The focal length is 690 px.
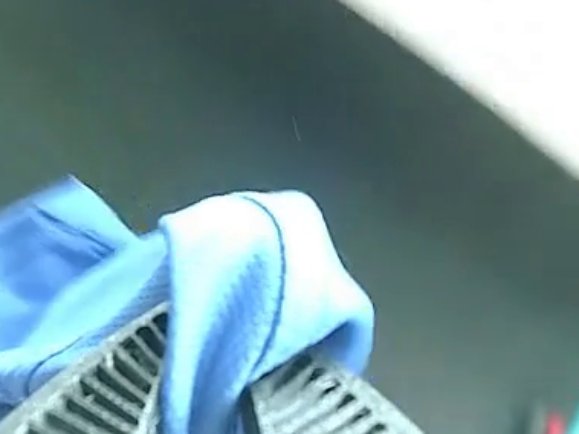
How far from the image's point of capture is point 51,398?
3.81 inches

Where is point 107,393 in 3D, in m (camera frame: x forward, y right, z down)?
(0.100, -0.026, 0.026)

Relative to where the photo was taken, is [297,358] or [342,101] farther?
[342,101]

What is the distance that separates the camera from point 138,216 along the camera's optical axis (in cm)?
39.7

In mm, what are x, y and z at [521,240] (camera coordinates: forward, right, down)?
(460, 149, 15)

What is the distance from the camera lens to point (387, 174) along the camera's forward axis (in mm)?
453

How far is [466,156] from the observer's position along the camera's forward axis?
0.477 meters

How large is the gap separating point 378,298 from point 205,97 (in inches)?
6.54

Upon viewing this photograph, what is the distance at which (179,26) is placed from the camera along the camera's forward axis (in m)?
0.459

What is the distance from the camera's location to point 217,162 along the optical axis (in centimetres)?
42.3

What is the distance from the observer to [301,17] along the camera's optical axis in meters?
0.491

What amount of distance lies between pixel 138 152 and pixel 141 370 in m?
0.319

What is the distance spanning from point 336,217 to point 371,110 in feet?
0.289

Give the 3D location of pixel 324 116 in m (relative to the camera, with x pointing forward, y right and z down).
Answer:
(0.459, 0.023, -0.066)

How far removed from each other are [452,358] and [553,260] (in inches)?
4.08

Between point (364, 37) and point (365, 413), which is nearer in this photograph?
point (365, 413)

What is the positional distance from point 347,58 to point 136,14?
14.8 centimetres

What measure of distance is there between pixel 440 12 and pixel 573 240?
0.189m

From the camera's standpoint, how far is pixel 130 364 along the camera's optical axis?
108 mm

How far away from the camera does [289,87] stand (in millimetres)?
462

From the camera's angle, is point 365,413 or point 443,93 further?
point 443,93
